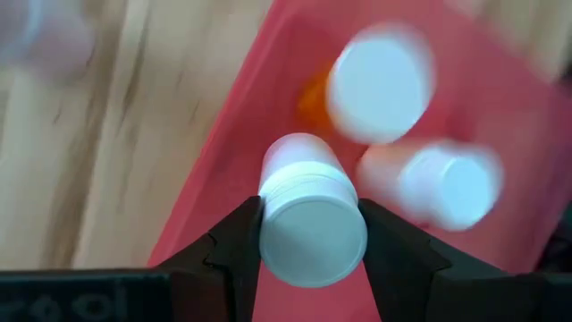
**Determine the physical width of the white cap at [450, 178].
1: 4.3 cm 2: 1.2 cm 3: 2.3 cm**
1

**distance from camera to the pill bottle at [313, 231]?
1: 9.1 cm 2: 16.0 cm**
1

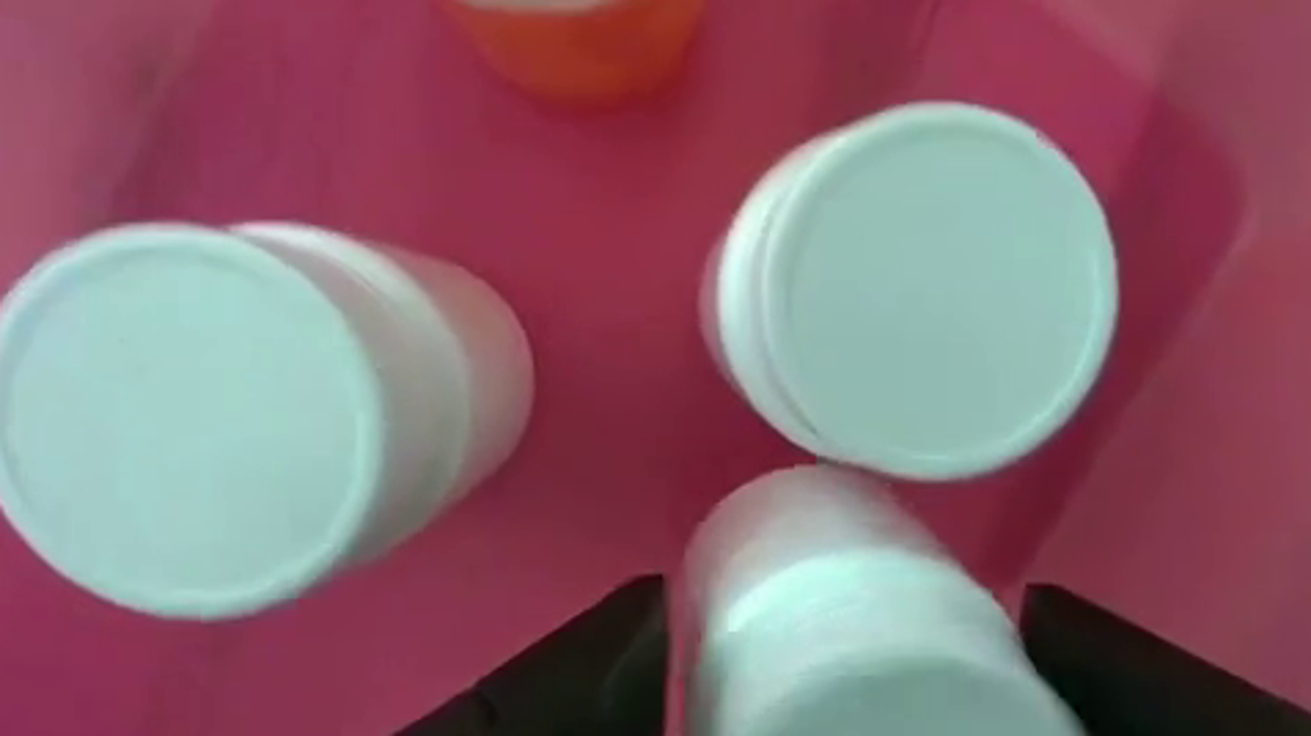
**distance from camera to the white cap at [941, 248]?
1: 2.7 cm 2: 15.0 cm 3: 8.5 cm 4: 4.8 cm**
3

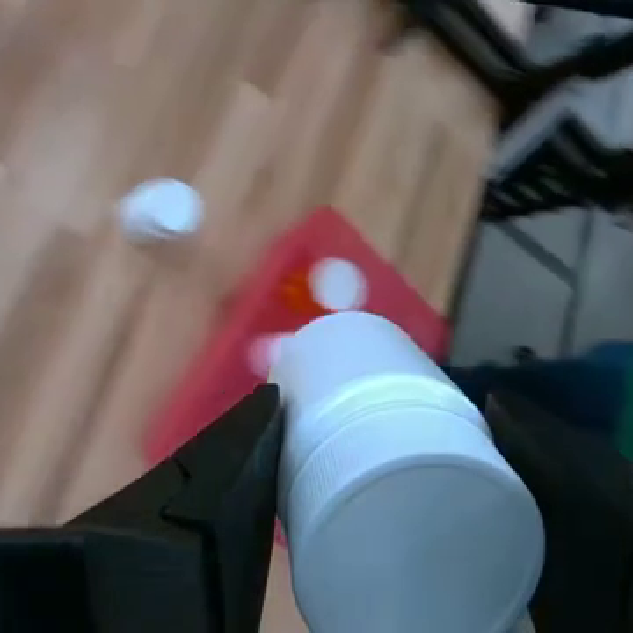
**distance from camera to the white cap at [159, 208]?
1: 38.5 cm 2: 144.3 cm 3: 74.5 cm 4: 19.9 cm**
1

